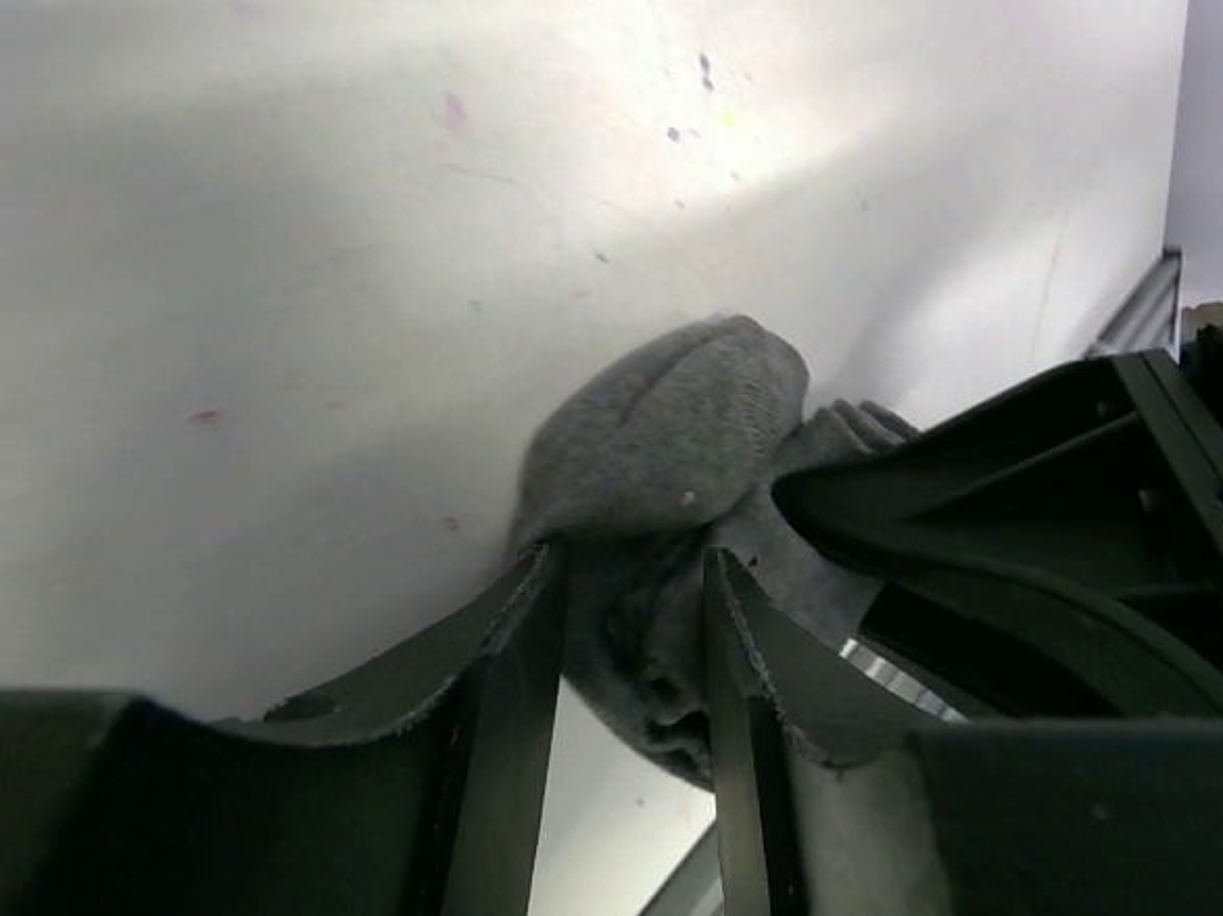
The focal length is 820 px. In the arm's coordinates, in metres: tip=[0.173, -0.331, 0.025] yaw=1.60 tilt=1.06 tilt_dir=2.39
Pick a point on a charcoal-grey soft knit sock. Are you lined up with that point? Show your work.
Charcoal-grey soft knit sock: at (660, 460)
Spot straight below the gripper: (602, 554)
Offset right in the image ≈ 0.011 m
Offset up in the image ≈ 0.018 m
Image right, in the arm's axes = (cos(yaw), sin(yaw)) = (cos(1.60), sin(1.60)) = (-0.029, 1.000)
Image up, in the arm's axes = (-sin(yaw), cos(yaw)) = (-1.000, -0.029)
Move = offset right × image right + offset up × image up = 0.011 × (-0.029, 1.000) + 0.018 × (-1.000, -0.029) = (-0.018, 0.010) m
Target = tip + move = (0.173, -0.331) + (-0.018, 0.010) = (0.155, -0.321) m
Length of the move = √((-0.018)² + 0.010²) = 0.021 m
Lined up (within 0.02 m)? 0.021 ≥ 0.02, so no
